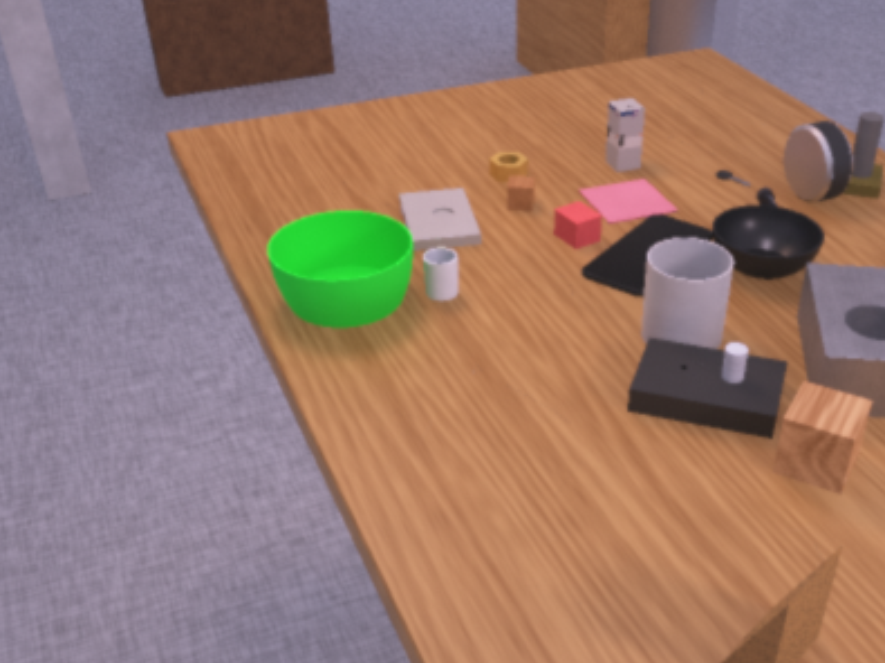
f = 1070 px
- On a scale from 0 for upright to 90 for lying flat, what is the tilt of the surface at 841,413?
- around 90 deg
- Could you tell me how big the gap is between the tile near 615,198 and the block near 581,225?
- around 0.031 m
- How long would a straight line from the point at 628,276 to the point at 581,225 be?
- around 0.085 m
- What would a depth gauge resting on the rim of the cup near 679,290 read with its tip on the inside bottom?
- around 0.077 m
